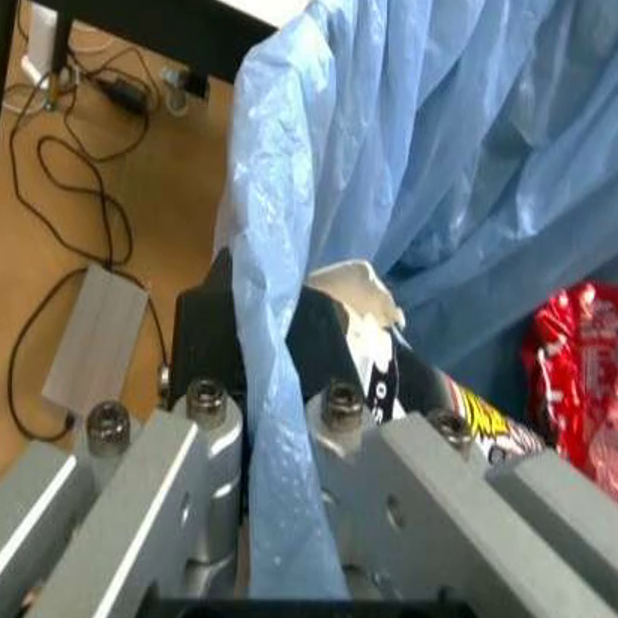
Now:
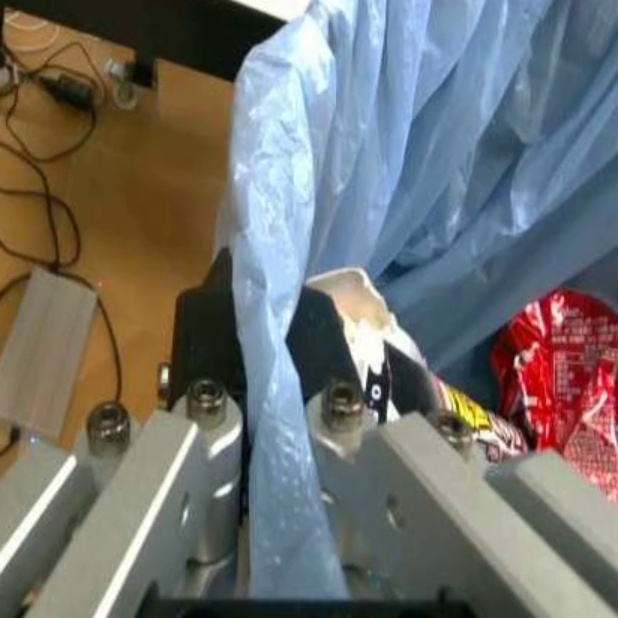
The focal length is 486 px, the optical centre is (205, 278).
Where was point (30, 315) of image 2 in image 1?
[87, 308]
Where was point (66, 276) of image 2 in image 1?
[119, 274]
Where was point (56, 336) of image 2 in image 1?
[110, 331]
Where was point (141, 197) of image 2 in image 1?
[190, 202]
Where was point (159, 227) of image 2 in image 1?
[207, 233]
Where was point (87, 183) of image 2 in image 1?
[139, 185]
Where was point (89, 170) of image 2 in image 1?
[141, 172]
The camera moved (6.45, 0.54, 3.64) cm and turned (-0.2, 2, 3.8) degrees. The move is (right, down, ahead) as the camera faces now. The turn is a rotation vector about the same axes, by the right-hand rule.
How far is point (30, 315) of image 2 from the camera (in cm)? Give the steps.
Match in image 1: (87, 308)
Lens distortion: small, but non-square pixels can throw off triangulation
Estimated depth ≈ 90.1 cm
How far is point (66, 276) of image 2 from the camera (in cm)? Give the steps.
Match in image 1: (119, 274)
Lens distortion: small
With the camera's turn undone = (119, 274) rotated by (0.2, -2, -3.8) degrees = (101, 279)
Disparity in x = 101 − 66 = 35 px
Pixels from centre = 101 − 205 = -104 px
Depth = (focal length × move right − pixels from centre × move ahead) / disparity = (486 × 6.45 − (-104) × 3.64) / 35 = (3134.7 − (-378.56)) / 35 = 3513.26 / 35 = 100.4 cm
